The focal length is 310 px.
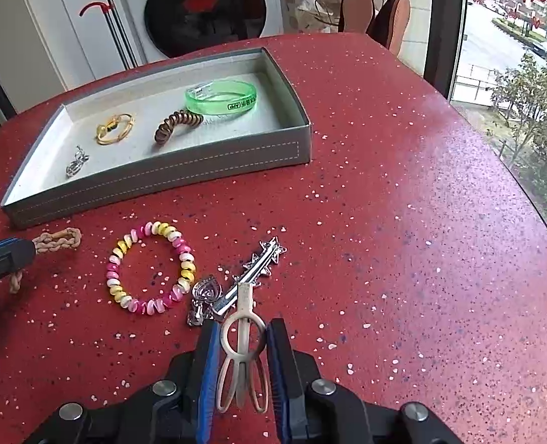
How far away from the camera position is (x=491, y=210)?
0.674ft

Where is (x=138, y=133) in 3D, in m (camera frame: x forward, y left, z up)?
(0.299, 0.140, 0.097)

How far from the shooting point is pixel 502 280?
16.8cm

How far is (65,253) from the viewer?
0.209 metres

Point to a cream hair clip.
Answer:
(241, 350)

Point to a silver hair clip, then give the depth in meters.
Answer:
[253, 268], 0.180 meters

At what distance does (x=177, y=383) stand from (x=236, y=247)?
131 millimetres

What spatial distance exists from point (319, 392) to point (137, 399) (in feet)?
0.150

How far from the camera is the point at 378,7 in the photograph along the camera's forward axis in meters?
0.767

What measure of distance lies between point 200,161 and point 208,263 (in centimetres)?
8.0

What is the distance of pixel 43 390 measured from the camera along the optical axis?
5.39 inches

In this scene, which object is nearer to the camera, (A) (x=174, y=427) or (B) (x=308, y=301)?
(A) (x=174, y=427)

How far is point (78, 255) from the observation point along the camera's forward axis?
206 millimetres

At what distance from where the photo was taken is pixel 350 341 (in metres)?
0.156

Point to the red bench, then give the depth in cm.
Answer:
(400, 260), 18.6 cm

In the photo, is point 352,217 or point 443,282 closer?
point 443,282

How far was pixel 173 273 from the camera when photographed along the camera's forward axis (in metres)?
0.191

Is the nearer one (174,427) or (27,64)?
(174,427)

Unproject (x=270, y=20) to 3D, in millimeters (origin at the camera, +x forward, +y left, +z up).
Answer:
(1108, -13, 853)

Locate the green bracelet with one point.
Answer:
[221,98]

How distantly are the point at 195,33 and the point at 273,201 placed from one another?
1.192 metres
